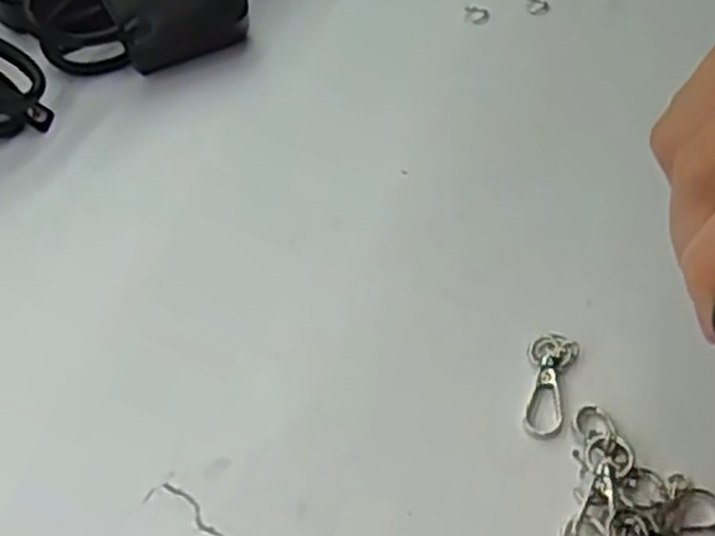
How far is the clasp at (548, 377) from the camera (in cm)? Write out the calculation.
Edge pixels: (559, 334), (533, 437)
Physical span ≈ 3.7 cm
Span in the image = √((559 - 533)² + (437 - 334)²) = 106 px
Focal length ≈ 910 px
Distance from the camera = focal length · physical span / span in the image = 910 · 3.7 / 106 = 31.8 cm
